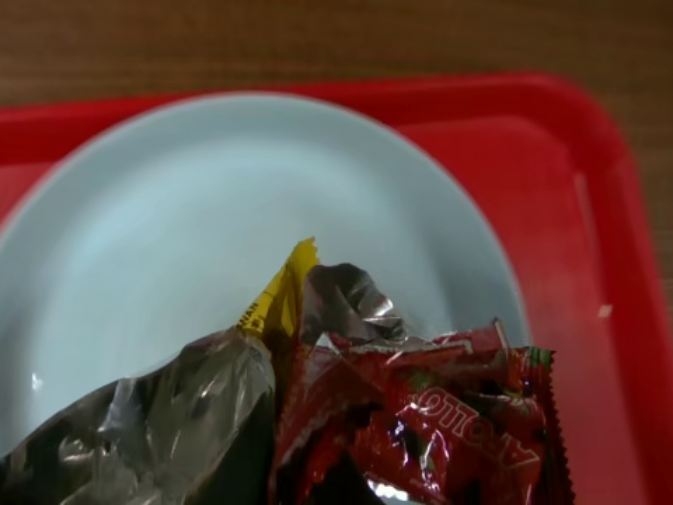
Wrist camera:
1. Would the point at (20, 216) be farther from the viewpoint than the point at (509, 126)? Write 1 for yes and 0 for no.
0
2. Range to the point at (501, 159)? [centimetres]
19.8 cm
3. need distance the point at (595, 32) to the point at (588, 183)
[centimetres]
7.8 cm
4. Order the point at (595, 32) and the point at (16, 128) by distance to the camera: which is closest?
The point at (16, 128)
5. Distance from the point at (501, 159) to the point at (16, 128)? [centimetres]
18.0 cm
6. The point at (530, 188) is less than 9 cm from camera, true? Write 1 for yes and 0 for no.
0
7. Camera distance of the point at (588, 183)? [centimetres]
21.0 cm
